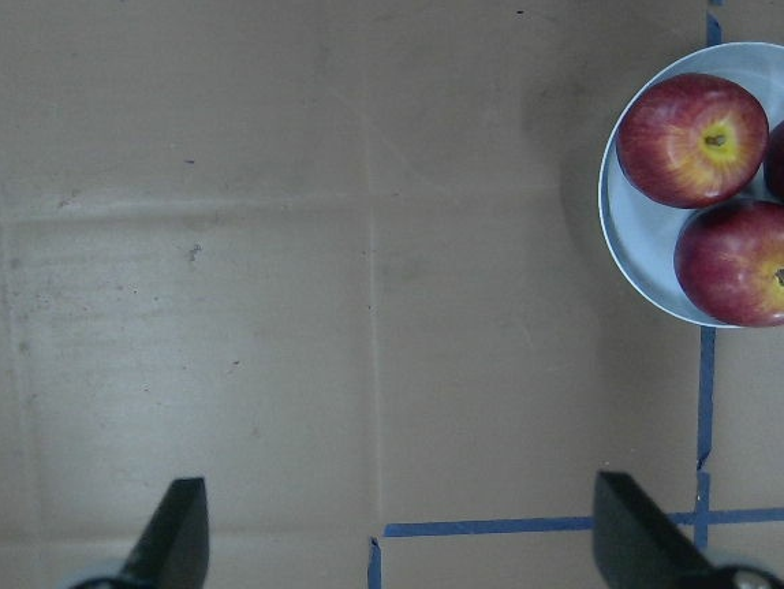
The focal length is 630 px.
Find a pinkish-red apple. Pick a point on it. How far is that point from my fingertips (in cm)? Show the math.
Where the fingertips would meet: pixel (396, 491), depth: about 16.0 cm
Pinkish-red apple: pixel (694, 131), depth: about 35.2 cm
Forward = object depth - fingertip depth = 35.2 - 16.0 = 19.2 cm
Right of the fingertips: about 18.0 cm
Down from the fingertips: about -13.1 cm
Straight-line distance = sqrt(forward^2 + right^2 + down^2) = sqrt(19.2^2 + 18.0^2 + (-13.1)^2) = 29.4 cm
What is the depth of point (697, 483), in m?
0.452
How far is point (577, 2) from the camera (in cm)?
41.2
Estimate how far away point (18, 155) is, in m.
0.427
